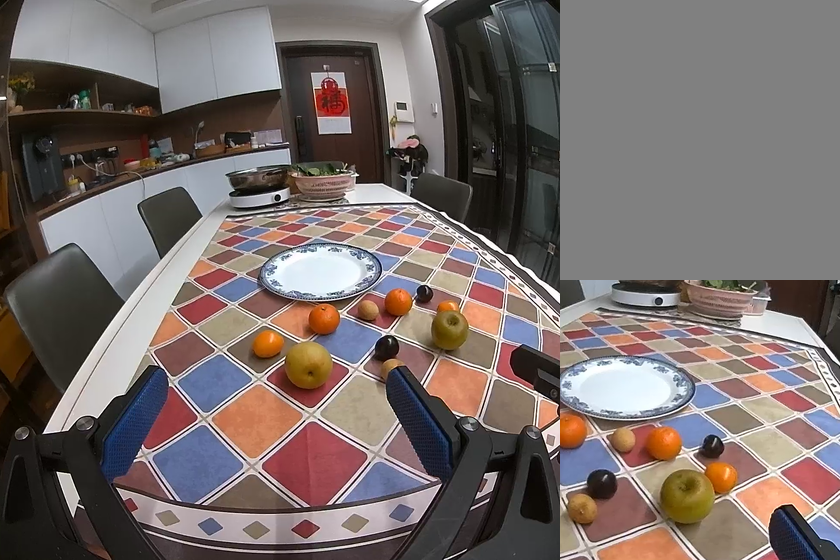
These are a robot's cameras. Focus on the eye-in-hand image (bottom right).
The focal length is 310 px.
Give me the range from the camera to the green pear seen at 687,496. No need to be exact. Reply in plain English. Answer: Around 25 cm.
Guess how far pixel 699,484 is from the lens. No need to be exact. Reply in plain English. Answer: Close to 26 cm.
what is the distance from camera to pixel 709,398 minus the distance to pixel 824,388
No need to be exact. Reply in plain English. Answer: Close to -13 cm.
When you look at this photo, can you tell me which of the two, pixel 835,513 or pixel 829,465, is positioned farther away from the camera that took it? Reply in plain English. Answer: Pixel 829,465 is deeper.
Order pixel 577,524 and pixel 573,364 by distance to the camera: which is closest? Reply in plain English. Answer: Pixel 577,524, by the look of it.
